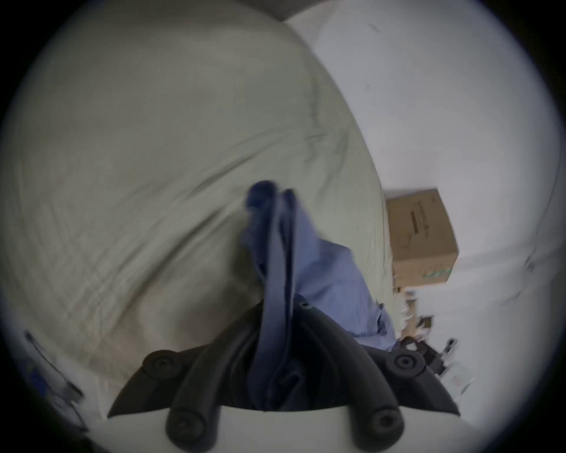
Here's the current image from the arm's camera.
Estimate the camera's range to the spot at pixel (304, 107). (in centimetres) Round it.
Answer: 23 centimetres
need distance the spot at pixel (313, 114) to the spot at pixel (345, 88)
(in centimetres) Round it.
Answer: 80 centimetres
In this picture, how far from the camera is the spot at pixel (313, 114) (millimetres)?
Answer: 260 millimetres
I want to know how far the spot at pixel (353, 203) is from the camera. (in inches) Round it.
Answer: 13 inches
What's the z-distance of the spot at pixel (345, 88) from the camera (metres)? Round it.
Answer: 0.70 metres
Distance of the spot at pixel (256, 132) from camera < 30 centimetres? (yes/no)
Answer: Yes
